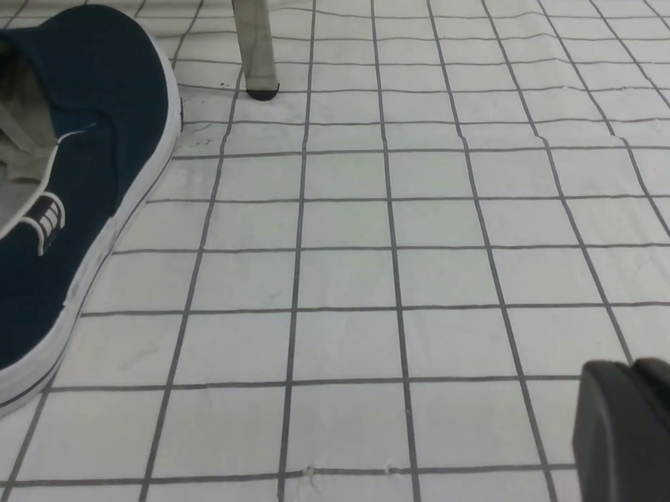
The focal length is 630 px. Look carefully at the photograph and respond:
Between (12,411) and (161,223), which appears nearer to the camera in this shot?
(12,411)

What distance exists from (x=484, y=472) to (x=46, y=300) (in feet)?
0.609

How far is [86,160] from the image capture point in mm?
300

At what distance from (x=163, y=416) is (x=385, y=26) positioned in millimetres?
383

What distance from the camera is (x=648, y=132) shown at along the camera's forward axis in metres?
0.397

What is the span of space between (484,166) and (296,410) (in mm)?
195

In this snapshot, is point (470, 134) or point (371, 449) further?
point (470, 134)

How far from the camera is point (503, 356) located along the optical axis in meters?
0.273

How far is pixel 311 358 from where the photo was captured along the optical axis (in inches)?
10.85

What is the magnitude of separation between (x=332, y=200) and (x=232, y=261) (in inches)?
2.72

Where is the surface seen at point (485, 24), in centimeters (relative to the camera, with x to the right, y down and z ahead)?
(12.5, -18.9, 52.4)

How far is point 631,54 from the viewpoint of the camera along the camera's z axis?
1.553 ft

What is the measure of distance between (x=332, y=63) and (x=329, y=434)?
1.014 feet

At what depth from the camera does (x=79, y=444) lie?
24.9 cm

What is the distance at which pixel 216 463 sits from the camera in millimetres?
242

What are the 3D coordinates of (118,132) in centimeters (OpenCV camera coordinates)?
(-10.7, -5.9, 32.2)

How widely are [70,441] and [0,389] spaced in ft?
0.110

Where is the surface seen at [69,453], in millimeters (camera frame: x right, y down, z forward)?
(-101, 78, 247)

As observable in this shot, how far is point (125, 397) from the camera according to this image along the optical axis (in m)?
0.264

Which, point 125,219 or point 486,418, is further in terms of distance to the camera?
point 125,219

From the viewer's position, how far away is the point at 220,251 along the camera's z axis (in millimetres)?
327
